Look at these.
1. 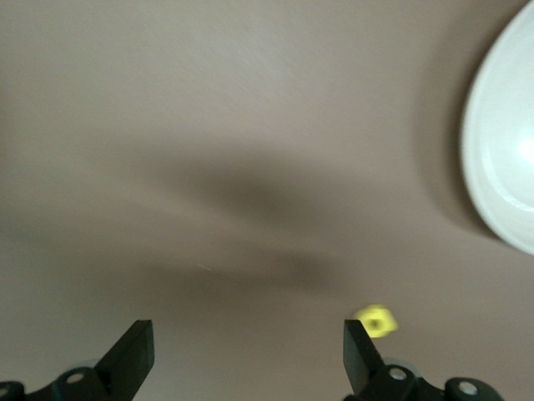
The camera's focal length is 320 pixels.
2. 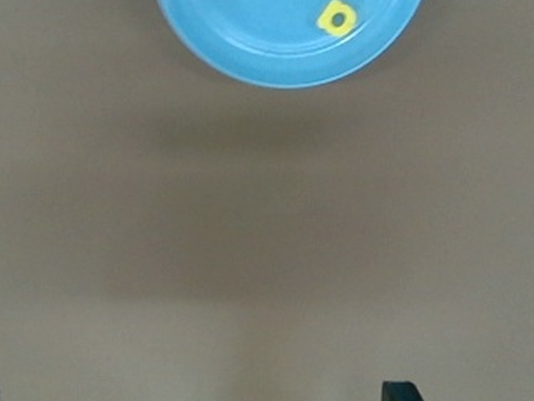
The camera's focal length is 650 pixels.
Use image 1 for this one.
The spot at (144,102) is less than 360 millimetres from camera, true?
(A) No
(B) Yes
(B) Yes
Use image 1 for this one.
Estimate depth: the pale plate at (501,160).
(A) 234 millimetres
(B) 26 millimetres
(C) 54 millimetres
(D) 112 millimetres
(A) 234 millimetres
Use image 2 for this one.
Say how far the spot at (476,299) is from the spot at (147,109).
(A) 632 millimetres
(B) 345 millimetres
(B) 345 millimetres
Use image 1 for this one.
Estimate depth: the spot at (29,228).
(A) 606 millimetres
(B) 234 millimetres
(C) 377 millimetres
(B) 234 millimetres
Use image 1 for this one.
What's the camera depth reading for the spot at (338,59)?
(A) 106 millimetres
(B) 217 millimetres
(B) 217 millimetres
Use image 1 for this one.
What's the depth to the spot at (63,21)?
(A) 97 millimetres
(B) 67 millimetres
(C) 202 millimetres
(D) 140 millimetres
(C) 202 millimetres
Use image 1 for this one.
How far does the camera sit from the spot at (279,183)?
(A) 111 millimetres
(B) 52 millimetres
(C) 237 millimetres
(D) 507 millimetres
(C) 237 millimetres
